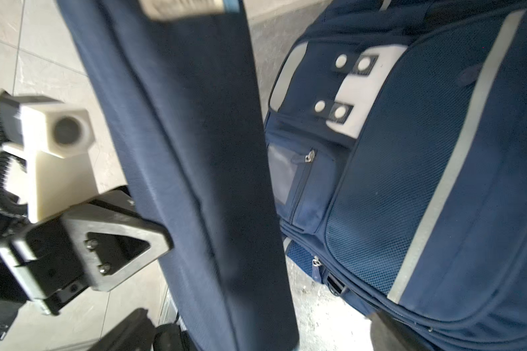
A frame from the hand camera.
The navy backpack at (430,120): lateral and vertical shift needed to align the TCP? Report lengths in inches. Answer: Just 5.6 inches to the right and 2.1 inches up.
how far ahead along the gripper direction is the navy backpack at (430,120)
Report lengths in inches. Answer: Roughly 5.5 inches ahead of the tips.
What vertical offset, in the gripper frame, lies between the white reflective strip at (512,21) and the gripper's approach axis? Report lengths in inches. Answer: Move 4.8 inches up.
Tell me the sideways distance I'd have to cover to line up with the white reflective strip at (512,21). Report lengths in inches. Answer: Close to 7.5 inches to the right.
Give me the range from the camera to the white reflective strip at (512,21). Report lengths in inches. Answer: About 6.8 inches from the camera.
